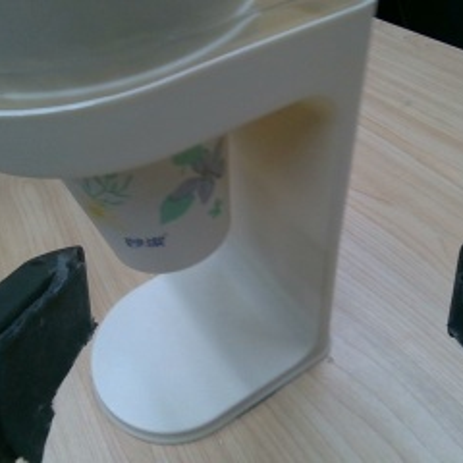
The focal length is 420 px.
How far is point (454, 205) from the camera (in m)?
0.30
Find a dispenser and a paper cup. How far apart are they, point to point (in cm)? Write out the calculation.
Dispenser: at (176, 103), depth ≈ 9.0 cm
Paper cup: at (157, 207), depth ≈ 13.2 cm
Offset in the image plane ≈ 2.3 cm
Depth offset = 13.2 - 9.0 = 4.2 cm
Total distance = √(offset in the image plane² + depth offset²) = √(2.3² + 4.2²) = 4.8 cm
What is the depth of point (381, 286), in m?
0.27
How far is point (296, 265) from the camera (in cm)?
19.5
